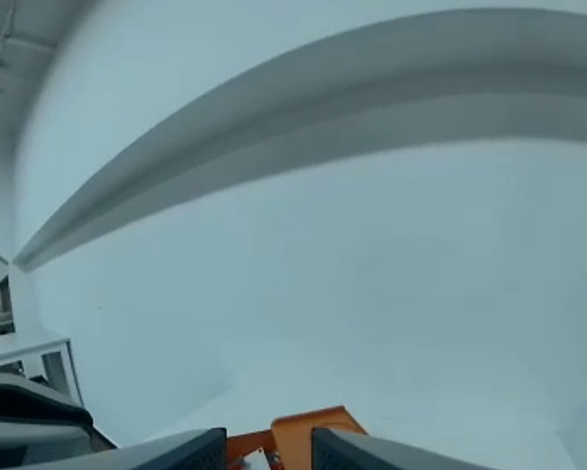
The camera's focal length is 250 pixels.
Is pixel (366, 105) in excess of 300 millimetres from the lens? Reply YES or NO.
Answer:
YES
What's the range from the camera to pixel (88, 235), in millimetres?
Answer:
around 1137 millimetres
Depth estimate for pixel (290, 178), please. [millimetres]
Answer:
around 624 millimetres
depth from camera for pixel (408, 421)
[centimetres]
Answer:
around 42.3 centimetres
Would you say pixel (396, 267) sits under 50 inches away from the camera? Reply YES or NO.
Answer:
YES
